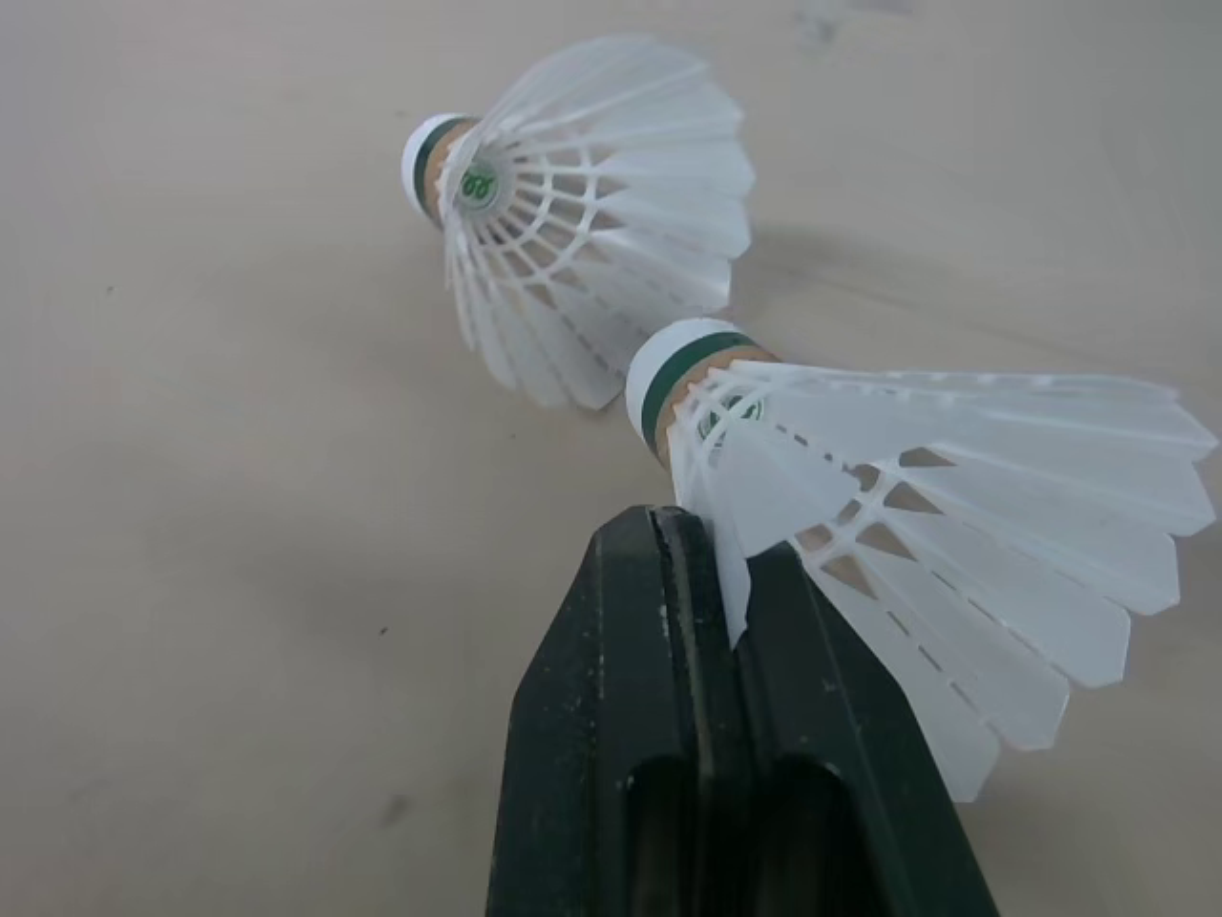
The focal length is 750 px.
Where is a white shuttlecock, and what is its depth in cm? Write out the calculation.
Pixel: (583, 201)
Edges: (455, 294), (740, 147)
Apparent span = sqrt((740 - 455)^2 + (294 - 147)^2) = 321 px
Actual span ≈ 6.5 cm
Depth = focal length * actual span / apparent span = 750 * 6.5 / 321 = 15.2 cm
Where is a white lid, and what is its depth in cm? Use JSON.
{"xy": [684, 333], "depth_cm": 12.5}
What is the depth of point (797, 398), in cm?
10.4
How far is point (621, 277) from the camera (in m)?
0.15
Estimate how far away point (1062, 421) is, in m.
0.10
